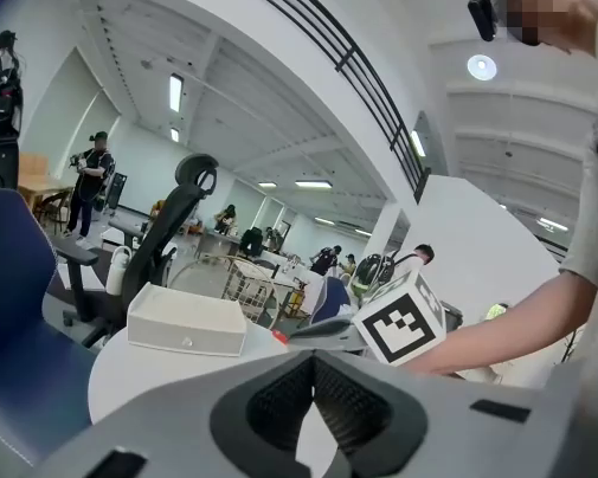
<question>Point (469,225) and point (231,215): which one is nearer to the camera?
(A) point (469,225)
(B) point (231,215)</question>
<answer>A</answer>
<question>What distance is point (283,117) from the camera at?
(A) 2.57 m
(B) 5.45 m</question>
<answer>A</answer>
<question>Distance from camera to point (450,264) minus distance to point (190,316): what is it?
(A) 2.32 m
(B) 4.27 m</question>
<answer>A</answer>
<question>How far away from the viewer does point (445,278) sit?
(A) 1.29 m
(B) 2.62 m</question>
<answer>B</answer>
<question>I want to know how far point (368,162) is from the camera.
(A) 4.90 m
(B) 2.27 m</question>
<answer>B</answer>
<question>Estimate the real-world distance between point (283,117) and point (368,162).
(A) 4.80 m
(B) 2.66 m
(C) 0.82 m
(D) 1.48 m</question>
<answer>D</answer>
